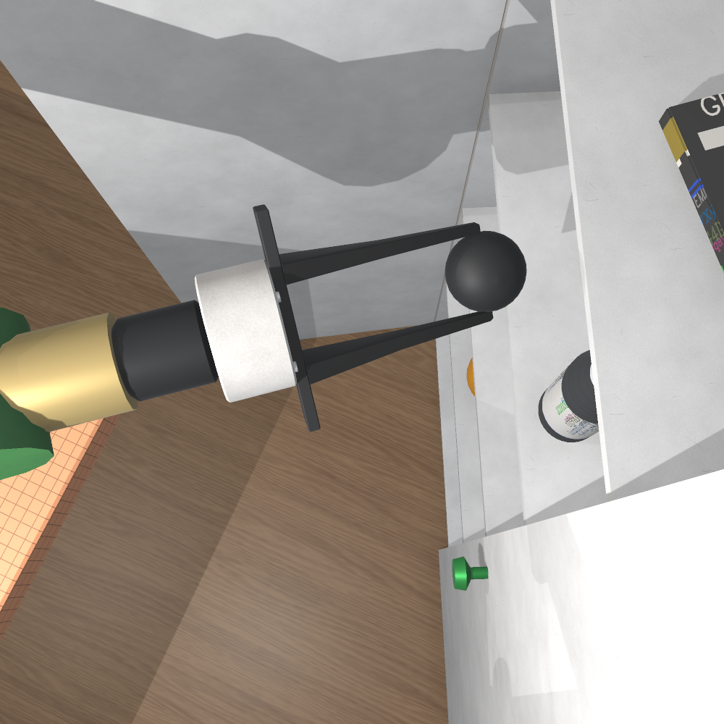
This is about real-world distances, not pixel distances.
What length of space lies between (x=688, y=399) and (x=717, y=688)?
0.174 m

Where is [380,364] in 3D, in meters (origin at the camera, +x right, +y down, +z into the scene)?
(0.029, 0.004, 1.244)

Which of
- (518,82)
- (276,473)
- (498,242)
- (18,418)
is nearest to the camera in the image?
(18,418)

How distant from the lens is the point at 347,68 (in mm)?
592

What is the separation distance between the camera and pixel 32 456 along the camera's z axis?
0.354 metres

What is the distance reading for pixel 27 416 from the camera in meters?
0.344

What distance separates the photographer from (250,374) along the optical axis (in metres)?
0.355

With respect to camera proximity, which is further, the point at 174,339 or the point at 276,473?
the point at 276,473

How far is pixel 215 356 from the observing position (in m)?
0.348

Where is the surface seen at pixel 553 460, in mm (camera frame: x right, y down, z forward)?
(138, 71, 564)

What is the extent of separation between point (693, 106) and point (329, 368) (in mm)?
220

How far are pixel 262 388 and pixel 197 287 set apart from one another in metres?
0.055

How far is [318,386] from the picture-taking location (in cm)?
123.7

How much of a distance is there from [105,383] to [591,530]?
0.716 ft

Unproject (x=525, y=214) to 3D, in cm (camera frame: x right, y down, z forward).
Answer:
(12.7, -11.5, 61.3)

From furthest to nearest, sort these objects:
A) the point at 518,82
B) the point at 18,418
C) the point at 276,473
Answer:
1. the point at 276,473
2. the point at 518,82
3. the point at 18,418

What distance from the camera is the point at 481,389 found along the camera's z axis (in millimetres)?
793

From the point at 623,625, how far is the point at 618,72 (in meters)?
0.274

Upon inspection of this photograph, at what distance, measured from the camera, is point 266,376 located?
0.358m

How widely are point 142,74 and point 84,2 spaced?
0.257ft

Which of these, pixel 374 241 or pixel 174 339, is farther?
pixel 374 241

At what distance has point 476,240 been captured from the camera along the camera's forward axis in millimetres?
375
